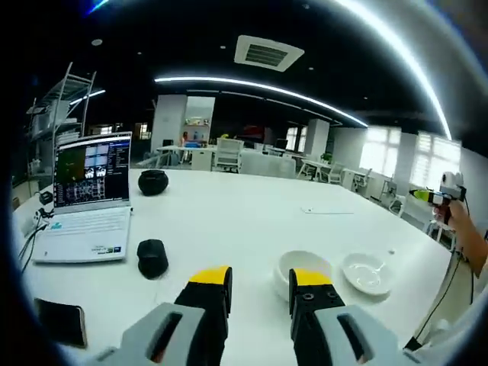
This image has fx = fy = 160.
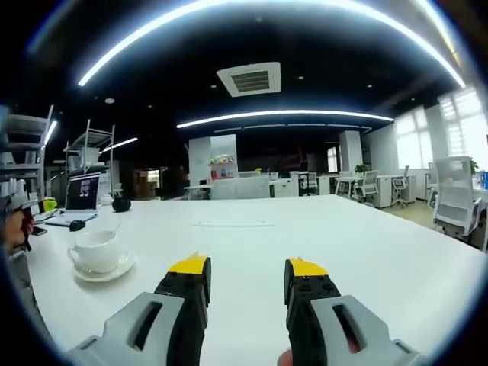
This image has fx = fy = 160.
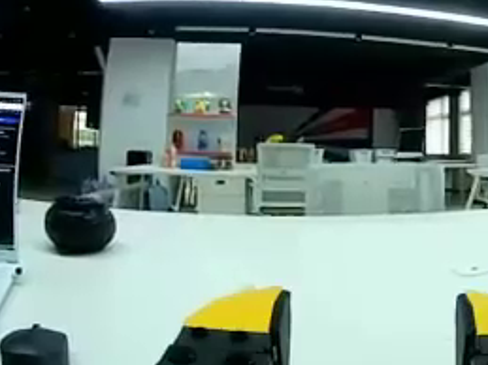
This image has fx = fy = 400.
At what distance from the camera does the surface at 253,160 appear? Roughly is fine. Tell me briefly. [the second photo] Roughly 17 feet from the viewpoint.
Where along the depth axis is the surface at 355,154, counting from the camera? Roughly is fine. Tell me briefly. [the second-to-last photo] Close to 15 feet.
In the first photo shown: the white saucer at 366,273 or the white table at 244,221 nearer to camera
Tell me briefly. The white saucer is closer.
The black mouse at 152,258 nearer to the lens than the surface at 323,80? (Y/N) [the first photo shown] Y
